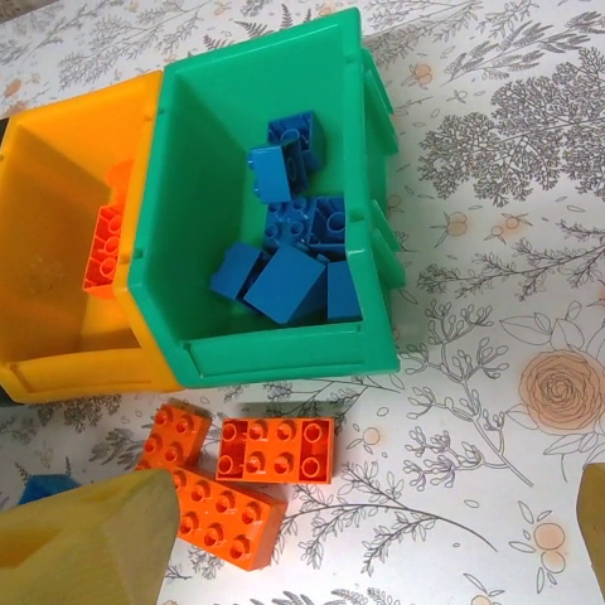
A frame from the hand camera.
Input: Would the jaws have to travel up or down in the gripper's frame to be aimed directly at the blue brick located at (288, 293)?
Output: down
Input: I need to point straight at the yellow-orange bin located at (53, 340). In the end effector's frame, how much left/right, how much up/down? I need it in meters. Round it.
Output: 0.21 m left, then 0.08 m down
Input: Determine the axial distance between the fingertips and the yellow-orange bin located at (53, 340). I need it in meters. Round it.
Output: 0.21 m
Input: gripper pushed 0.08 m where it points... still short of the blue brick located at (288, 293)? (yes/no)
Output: yes
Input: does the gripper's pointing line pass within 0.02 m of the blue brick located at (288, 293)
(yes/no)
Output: no
